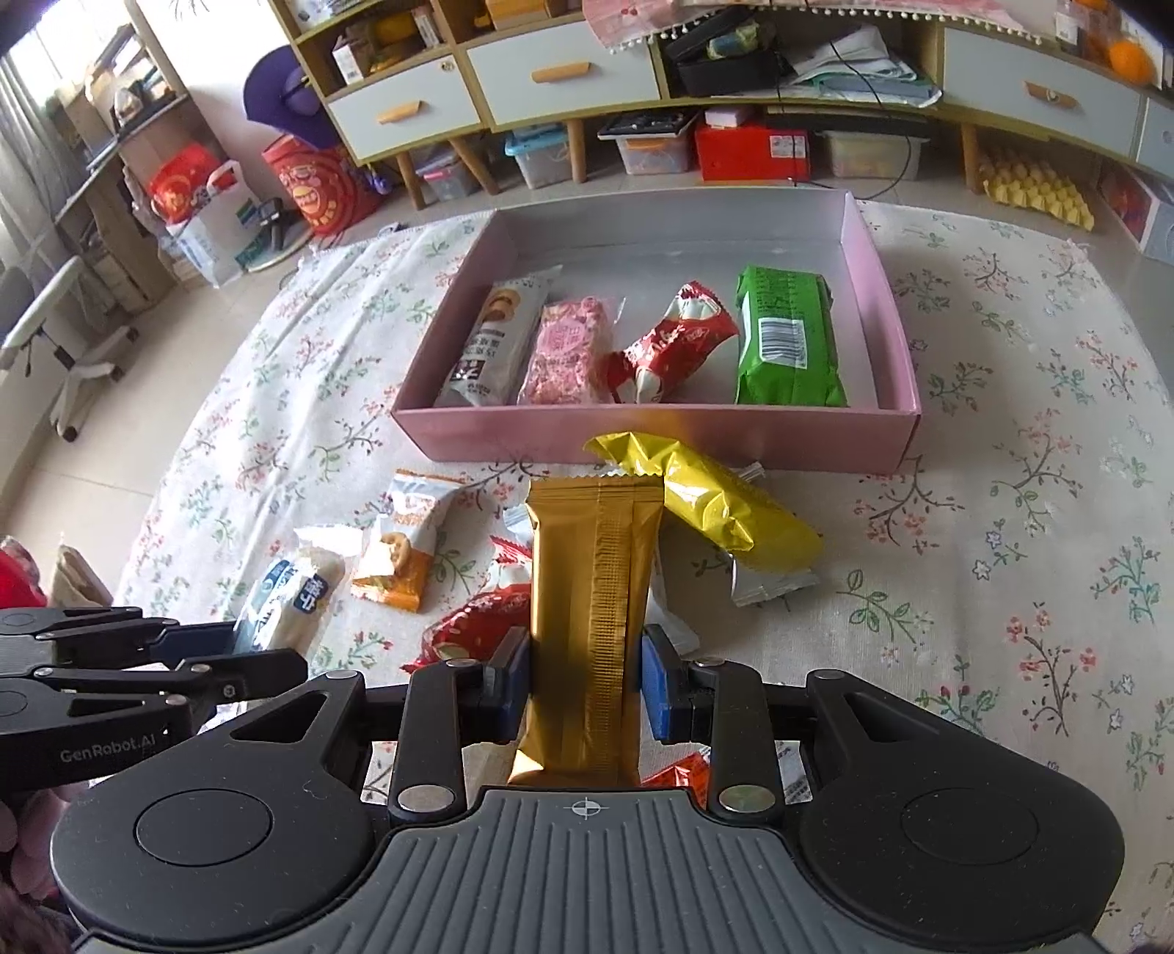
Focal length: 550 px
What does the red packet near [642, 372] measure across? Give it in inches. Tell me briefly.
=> 1.2 inches
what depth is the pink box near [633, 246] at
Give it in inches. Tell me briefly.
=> 14.0 inches or so.
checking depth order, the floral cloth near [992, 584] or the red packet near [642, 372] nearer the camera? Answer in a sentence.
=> The floral cloth is closer.
